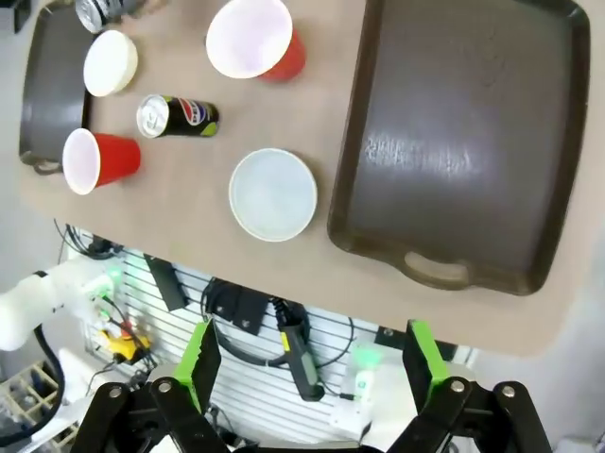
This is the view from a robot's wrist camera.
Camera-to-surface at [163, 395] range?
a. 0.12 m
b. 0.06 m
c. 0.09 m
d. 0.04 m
c. 0.09 m
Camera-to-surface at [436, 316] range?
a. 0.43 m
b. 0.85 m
a. 0.43 m
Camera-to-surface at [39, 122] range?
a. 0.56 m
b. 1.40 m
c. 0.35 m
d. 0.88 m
a. 0.56 m
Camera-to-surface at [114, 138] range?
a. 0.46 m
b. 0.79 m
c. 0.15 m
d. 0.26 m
a. 0.46 m
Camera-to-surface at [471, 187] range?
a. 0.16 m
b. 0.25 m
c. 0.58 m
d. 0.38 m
d. 0.38 m
